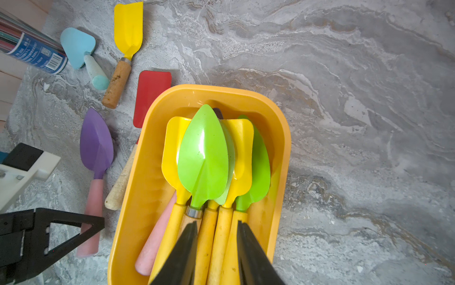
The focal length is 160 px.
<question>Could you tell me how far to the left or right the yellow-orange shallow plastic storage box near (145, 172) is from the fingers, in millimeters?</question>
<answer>92 mm to the left</answer>
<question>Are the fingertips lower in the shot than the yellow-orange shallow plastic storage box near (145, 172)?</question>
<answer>yes</answer>
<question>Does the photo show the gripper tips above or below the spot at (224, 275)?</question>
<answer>above</answer>
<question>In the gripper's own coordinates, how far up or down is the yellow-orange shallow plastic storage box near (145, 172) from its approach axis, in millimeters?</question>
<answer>33 mm down</answer>
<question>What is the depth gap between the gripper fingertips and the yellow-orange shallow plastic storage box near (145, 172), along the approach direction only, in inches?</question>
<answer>about 3.8 in</answer>
